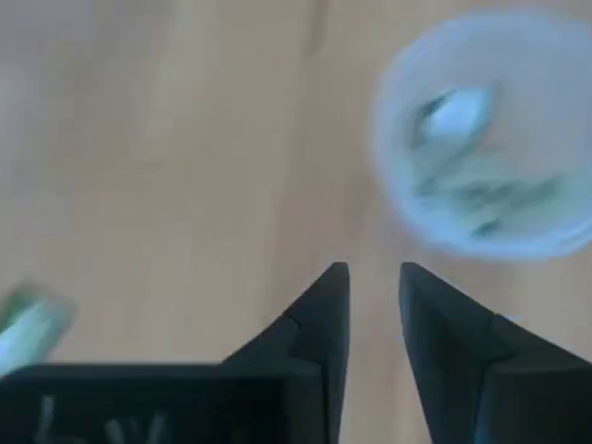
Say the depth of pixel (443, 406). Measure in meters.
0.073

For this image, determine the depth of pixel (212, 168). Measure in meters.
0.258

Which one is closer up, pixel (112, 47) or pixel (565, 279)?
pixel (565, 279)

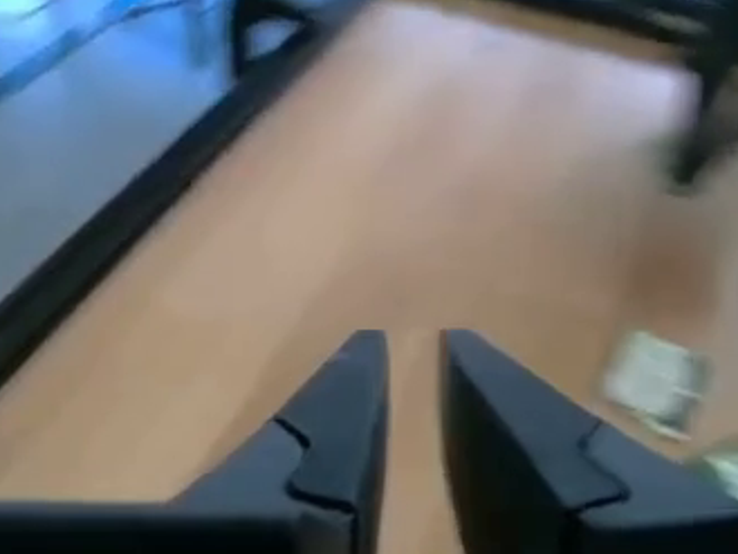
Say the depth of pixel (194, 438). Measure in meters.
0.311

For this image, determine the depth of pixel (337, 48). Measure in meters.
0.543

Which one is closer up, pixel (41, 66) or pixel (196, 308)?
pixel (196, 308)

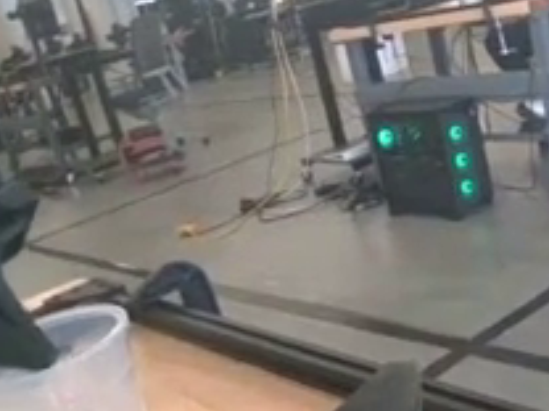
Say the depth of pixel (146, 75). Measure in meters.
5.030

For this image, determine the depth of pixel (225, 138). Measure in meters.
4.972

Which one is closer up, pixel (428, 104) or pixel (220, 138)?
pixel (428, 104)

